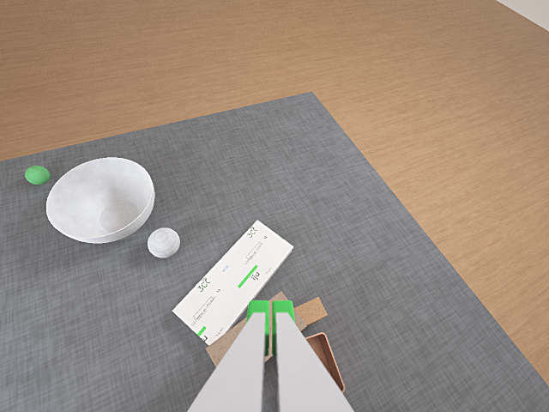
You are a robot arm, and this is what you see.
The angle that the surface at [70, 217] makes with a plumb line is 33 degrees.
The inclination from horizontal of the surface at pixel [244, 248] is 0 degrees.
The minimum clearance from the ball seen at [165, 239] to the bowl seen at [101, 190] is 2 cm.
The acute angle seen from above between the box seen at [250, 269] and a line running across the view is 53 degrees.
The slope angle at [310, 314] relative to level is 0 degrees.
